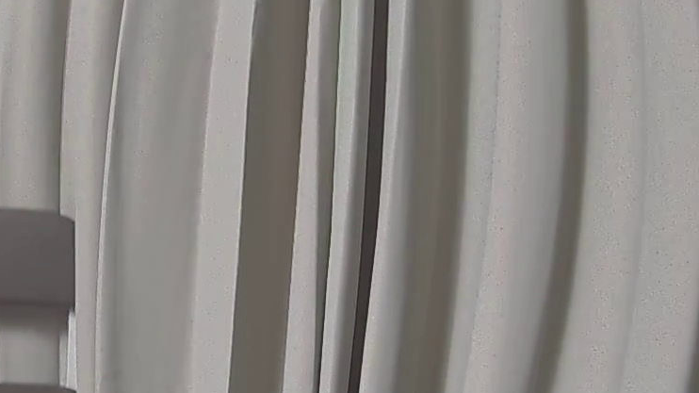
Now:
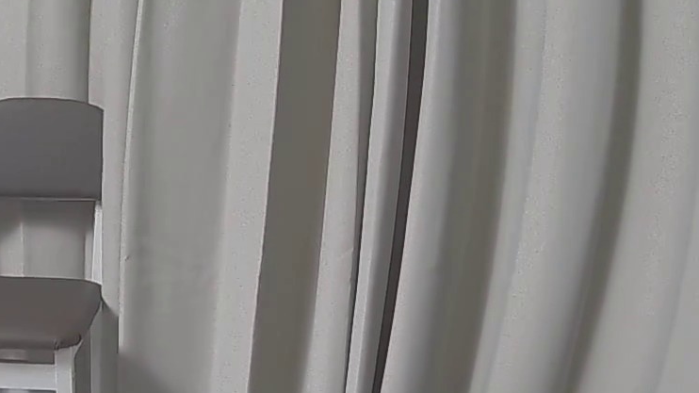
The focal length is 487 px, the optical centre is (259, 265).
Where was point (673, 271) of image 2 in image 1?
[612, 385]
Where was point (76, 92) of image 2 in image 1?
[48, 202]
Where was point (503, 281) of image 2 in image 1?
out of view
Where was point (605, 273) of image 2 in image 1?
[549, 388]
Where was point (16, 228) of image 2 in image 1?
out of view
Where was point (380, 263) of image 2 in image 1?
out of view
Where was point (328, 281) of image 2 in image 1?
out of view
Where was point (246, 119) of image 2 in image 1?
[211, 249]
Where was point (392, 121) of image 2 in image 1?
[346, 264]
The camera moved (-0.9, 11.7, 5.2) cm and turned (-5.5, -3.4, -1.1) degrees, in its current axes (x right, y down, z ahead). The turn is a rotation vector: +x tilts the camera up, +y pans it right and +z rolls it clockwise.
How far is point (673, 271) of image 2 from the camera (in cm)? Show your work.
In image 1: (612, 385)
Lens distortion: too large to triangulate
Depth ≈ 53.0 cm
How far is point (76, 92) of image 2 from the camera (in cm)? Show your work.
In image 1: (48, 202)
Lens distortion: too large to triangulate
Depth ≈ 97.5 cm
